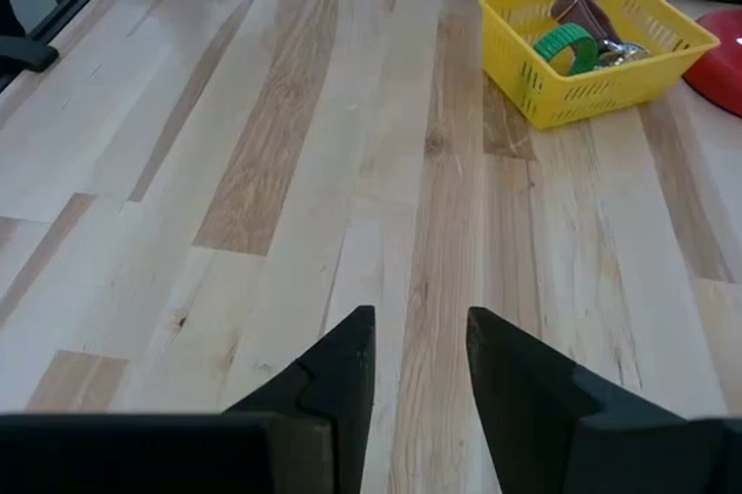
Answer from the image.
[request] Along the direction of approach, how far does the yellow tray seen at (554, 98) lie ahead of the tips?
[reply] 23.3 centimetres.
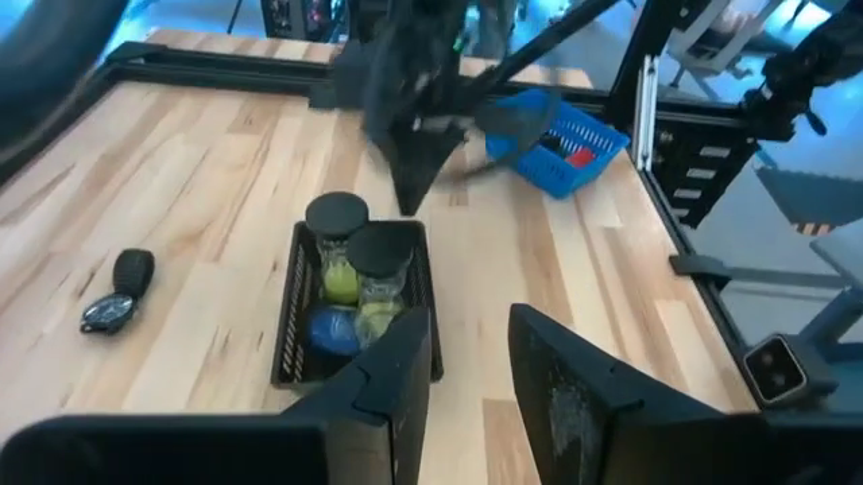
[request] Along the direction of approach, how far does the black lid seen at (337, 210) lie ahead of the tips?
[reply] 21.7 centimetres.
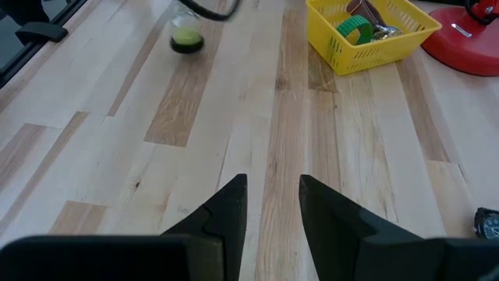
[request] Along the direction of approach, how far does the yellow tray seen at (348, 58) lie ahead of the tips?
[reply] 23.4 centimetres.
